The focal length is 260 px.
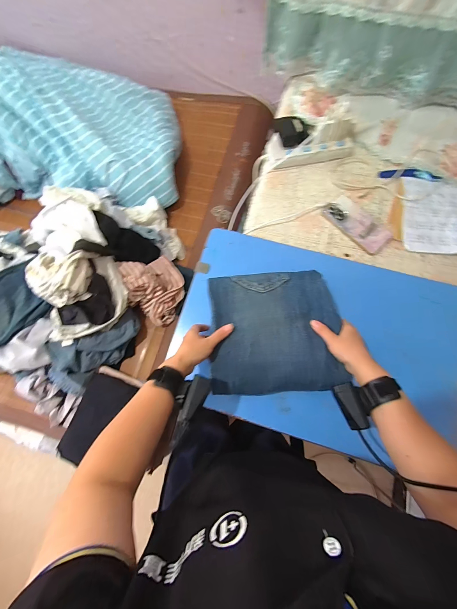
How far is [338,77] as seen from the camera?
2.096ft

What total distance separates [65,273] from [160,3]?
1.065 m

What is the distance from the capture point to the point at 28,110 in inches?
34.48

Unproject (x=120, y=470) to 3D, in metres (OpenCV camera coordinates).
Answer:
(-0.121, 0.185, 0.287)

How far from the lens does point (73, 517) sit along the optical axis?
9.45 inches

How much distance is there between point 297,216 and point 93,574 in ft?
2.215

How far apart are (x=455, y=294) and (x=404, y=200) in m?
0.265

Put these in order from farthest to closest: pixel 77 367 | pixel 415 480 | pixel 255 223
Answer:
pixel 77 367, pixel 255 223, pixel 415 480

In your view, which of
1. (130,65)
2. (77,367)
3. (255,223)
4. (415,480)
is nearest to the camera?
(415,480)

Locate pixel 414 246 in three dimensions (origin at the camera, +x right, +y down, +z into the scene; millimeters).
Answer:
(440, -137, 608)

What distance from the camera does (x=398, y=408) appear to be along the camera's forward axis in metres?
0.368

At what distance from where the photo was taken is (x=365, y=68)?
24.46 inches

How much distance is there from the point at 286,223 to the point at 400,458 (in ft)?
1.683

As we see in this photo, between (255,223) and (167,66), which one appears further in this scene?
(167,66)

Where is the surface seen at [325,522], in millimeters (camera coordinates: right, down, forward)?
(71, 160, 189)

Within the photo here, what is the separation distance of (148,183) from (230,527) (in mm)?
1009

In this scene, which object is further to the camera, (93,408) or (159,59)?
(159,59)

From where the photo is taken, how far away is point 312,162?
65.5cm

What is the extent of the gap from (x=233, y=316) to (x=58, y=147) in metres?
0.966

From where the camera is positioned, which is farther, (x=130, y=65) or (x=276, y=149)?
(x=130, y=65)

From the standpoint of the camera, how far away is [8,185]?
103.1cm

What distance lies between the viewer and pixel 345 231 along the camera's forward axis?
0.624 meters

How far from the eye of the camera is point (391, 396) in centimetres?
38.0
